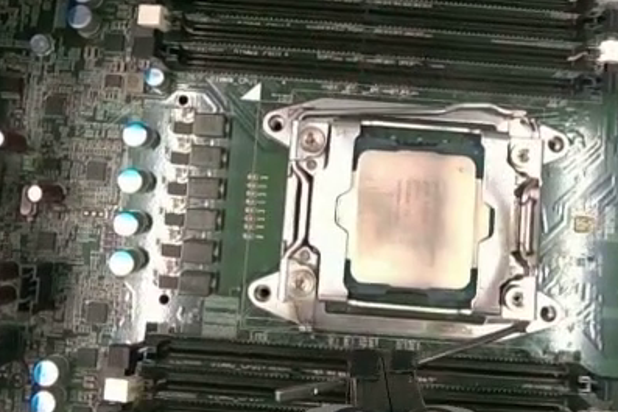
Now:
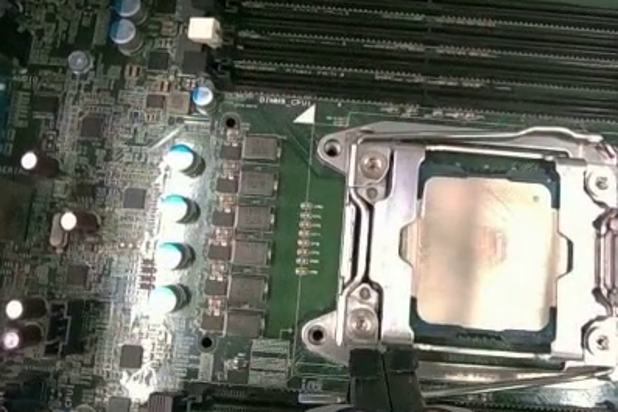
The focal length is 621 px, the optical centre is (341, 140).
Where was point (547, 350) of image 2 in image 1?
[468, 306]
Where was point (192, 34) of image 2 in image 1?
[141, 21]
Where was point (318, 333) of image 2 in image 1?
[264, 291]
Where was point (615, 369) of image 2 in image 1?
[530, 322]
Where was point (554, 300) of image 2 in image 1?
[476, 262]
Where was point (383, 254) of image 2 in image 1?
[321, 220]
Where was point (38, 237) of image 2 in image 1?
[9, 206]
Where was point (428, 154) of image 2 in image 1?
[364, 129]
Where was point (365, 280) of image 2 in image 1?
[305, 244]
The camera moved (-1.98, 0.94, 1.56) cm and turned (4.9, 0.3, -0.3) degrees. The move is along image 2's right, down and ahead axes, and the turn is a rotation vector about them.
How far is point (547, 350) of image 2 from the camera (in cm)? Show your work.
Match in image 1: (468, 306)
Lens distortion: small
Without the rotation = (468, 306) rotated by (-4.9, -0.3, 0.3) degrees = (467, 365)
Disparity in x = 467 - 547 = -80 px
Pixels from centre = 467 - 341 = 126 px
Depth = (focal length · move right - pixels from centre · move ahead) / disparity = (621 · (-1.98) - 126 · 1.56) / (-80) = (-1229.58 - 196.56) / (-80) = -1426.14 / (-80) = 17.8 cm
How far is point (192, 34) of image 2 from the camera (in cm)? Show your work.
Match in image 1: (141, 21)
Lens distortion: small
Without the rotation = (141, 21) rotated by (-4.9, -0.3, 0.3) degrees = (140, 74)
Disparity in x = 140 - 192 = -52 px
Pixels from centre = 140 - 341 = -201 px
Depth = (focal length · move right - pixels from centre · move ahead) / disparity = (621 · (-1.98) - (-201) · 1.56) / (-52) = (-1229.58 - (-313.56)) / (-52) = -916.02 / (-52) = 17.6 cm
